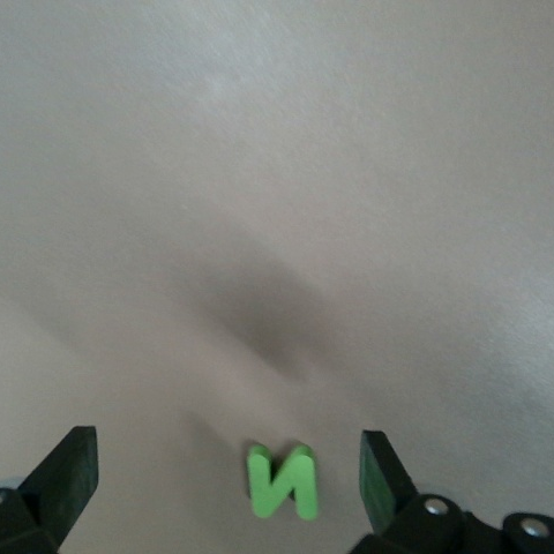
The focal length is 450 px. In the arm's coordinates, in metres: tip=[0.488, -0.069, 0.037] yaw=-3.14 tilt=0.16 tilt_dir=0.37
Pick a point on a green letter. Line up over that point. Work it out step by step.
Green letter: pixel (296, 476)
Spot straight below the gripper: (248, 403)
Offset right in the picture ~ 0.022 m
Offset up in the picture ~ -0.032 m
Picture right, in the arm's axes = (cos(yaw), sin(yaw)) = (cos(-3.14), sin(-3.14)) = (-1.000, -0.002)
Picture up, in the arm's axes = (-sin(yaw), cos(yaw)) = (0.002, -1.000)
Move = offset right * picture right + offset up * picture up = 0.022 * (-1.000, -0.002) + (-0.032) * (0.002, -1.000) = (-0.022, 0.032) m
Target = tip + move = (0.488, -0.069) + (-0.022, 0.032) = (0.466, -0.037) m
Length of the move = sqrt((-0.022)**2 + 0.032**2) = 0.039 m
Lined up already (within 0.02 m)? 0.039 >= 0.02, so no
